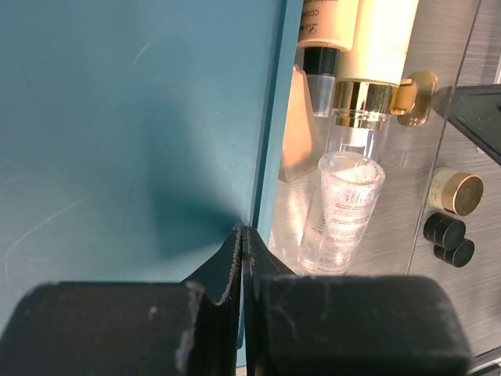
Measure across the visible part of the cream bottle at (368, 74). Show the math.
Physical span ≈ 4.4 cm
Endpoints: (337, 67), (400, 81)
Span in the image = √((400 - 337)² + (81 - 67)²) = 65 px
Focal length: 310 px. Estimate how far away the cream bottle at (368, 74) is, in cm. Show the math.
Depth = focal length × physical span / span in the image = 310 × 4.4 / 65 = 21.0 cm
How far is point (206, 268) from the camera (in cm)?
8.9
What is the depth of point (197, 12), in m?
0.116
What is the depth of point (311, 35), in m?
0.186
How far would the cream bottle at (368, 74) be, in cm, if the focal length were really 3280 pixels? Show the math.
Depth = focal length × physical span / span in the image = 3280 × 4.4 / 65 = 222.0 cm
